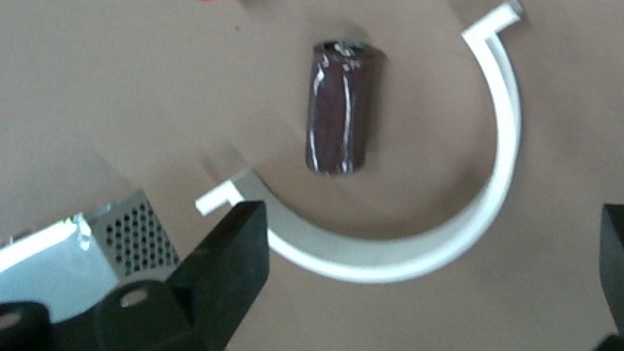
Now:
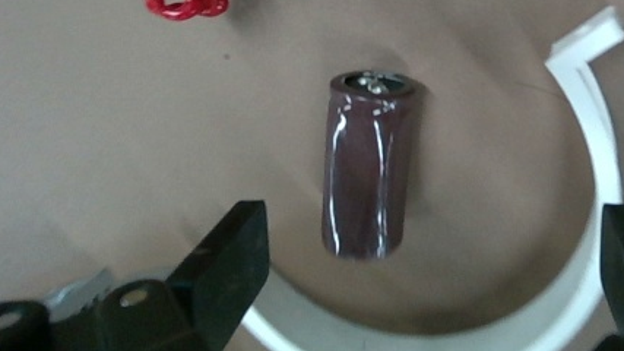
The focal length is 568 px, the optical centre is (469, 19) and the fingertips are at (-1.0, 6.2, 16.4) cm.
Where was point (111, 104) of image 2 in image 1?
[149, 64]
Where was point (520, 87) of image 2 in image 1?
[452, 54]
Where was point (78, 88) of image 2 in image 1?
[124, 52]
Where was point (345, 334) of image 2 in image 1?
[322, 237]
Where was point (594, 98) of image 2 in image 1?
[498, 60]
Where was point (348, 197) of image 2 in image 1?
[324, 131]
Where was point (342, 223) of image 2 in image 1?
[320, 149]
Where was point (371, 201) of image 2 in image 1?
[341, 135]
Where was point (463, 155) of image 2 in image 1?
[410, 103]
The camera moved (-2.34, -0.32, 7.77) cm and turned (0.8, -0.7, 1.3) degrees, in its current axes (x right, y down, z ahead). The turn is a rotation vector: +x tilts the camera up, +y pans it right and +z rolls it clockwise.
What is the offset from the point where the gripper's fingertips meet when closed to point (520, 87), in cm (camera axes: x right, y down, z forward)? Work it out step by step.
Same point in image 1: (452, 54)
Lens distortion: small
With the camera's turn undone = (452, 54) rotated by (-0.8, 0.7, -1.3) degrees = (460, 62)
Disparity in x = 460 − 520 = -60 px
Pixels from centre = 460 − 469 = -9 px
Depth = (focal length × move right − pixels from centre × move ahead) / disparity = (568 × (-2.34) − (-9) × 7.77) / (-60) = (-1329.12 − (-69.93)) / (-60) = -1259.19 / (-60) = 21.0 cm
Right of the camera = (x − centre x) × depth / focal length = (520 − 469) × 21.0 / 568 = 1.9 cm
Down from the camera = (y − centre y) × depth / focal length = (87 − 19) × 21.0 / 568 = 2.5 cm
Offset = (right, down, depth) − fingertips = (1.9, 2.5, 21.0) − (-1.0, 6.2, 16.4) = (2.9, -3.7, 4.6) cm
Between the fingers? no
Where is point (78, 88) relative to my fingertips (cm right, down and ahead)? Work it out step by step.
Same point in image 1: (124, 52)
Lens distortion: small
With the camera's turn undone = (124, 52) rotated by (-0.8, 0.7, -1.3) degrees = (134, 67)
Disparity in x = 134 − 78 = 56 px
Pixels from centre = 134 − 469 = -335 px
Depth = (focal length × move right − pixels from centre × move ahead) / disparity = (568 × (-2.34) − (-335) × 7.77) / 56 = (-1329.12 − (-2602.95)) / 56 = 1273.83 / 56 = 22.7 cm
Right of the camera ≈ -15.8 cm
Down from the camera ≈ 2.8 cm
Offset = (right, down, depth) − fingertips = (-15.8, 2.8, 22.7) − (-1.0, 6.2, 16.4) = (-14.8, -3.4, 6.3) cm
Between the fingers? no
